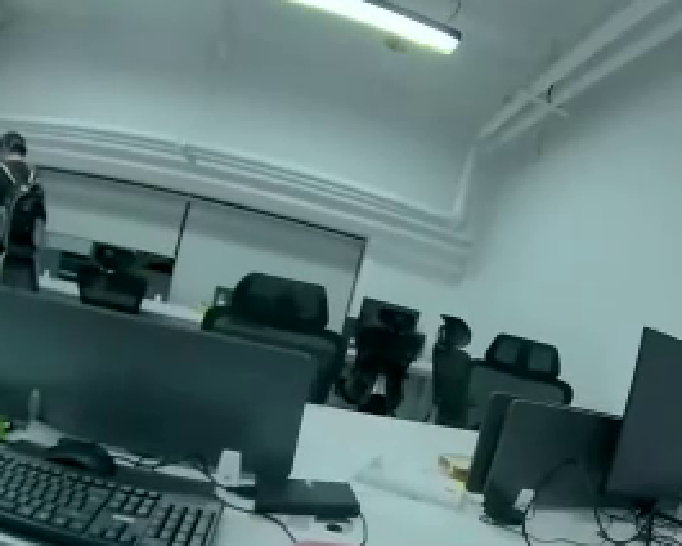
> Report the depth value at the spot at pixel (165, 142). (in meters)
3.17 m.
> whats closer to the camera the spot at pixel (328, 271) or the spot at pixel (302, 24)
The spot at pixel (302, 24).
> the spot at pixel (374, 45) further than 7.2 m from cam
True or false?
False.
